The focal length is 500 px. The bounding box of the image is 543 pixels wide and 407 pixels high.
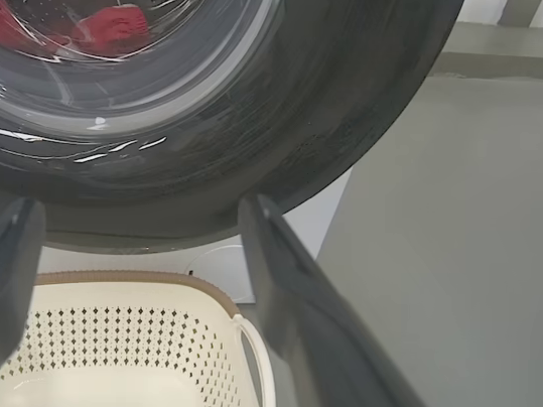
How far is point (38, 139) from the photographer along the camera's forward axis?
1.205 feet

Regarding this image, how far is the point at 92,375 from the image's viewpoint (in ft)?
1.76

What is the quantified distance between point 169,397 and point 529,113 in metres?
1.04

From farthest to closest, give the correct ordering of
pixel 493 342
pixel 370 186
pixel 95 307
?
1. pixel 370 186
2. pixel 493 342
3. pixel 95 307

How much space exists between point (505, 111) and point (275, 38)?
98.5cm

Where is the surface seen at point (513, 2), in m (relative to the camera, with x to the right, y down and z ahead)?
(0.693, -0.586, 1.559)

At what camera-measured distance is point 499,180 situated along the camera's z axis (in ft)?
3.28

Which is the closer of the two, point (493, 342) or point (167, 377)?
point (167, 377)

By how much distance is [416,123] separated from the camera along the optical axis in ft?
3.62

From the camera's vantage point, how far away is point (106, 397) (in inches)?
20.79

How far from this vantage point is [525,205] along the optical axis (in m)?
0.96

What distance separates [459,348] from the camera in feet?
2.27

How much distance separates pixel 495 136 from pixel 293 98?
0.85 meters

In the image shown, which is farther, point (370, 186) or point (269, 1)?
point (370, 186)

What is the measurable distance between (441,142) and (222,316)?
719 mm

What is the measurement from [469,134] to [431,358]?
583 mm

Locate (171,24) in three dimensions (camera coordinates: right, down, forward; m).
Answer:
(-0.086, -0.160, 0.425)

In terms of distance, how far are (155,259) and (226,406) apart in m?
0.16

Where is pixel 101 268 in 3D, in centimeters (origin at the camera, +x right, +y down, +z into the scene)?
(-18.3, 7.5, 52.5)

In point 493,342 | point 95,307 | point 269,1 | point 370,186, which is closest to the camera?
point 269,1

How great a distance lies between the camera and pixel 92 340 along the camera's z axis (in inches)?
20.59

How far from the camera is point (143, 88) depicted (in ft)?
1.33

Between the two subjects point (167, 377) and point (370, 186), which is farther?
point (370, 186)
